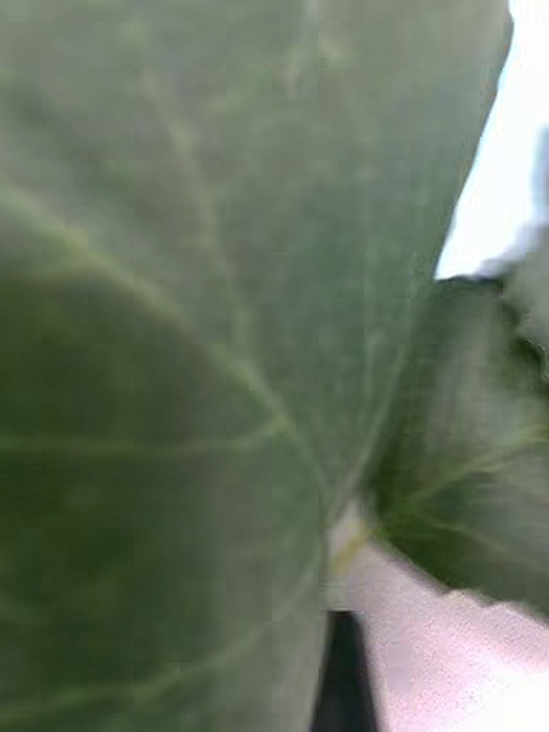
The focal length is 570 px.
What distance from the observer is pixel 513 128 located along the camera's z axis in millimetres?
115

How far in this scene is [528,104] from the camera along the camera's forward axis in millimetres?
115

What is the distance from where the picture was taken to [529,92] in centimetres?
11.5

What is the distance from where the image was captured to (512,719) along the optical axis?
0.355 ft

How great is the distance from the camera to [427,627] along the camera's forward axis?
10.9 centimetres

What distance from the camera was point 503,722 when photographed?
0.357 ft

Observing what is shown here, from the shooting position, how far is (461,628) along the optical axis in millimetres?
109
